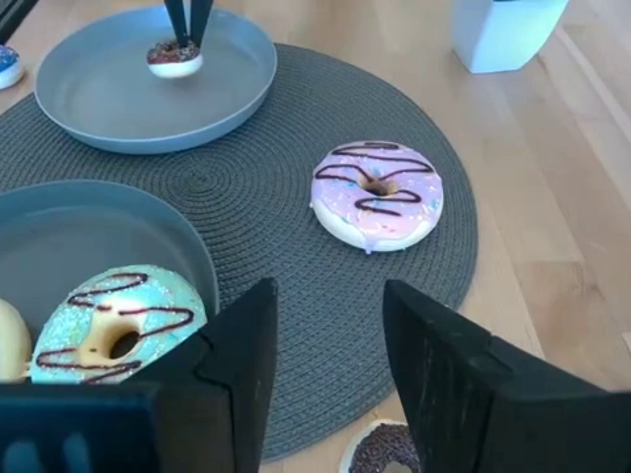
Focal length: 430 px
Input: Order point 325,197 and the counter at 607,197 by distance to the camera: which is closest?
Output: Point 325,197.
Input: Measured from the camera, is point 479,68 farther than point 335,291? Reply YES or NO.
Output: YES.
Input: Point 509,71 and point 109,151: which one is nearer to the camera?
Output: Point 109,151.
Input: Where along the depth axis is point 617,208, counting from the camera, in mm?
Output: 301 mm.
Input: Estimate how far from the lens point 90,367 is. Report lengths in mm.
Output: 179 mm.
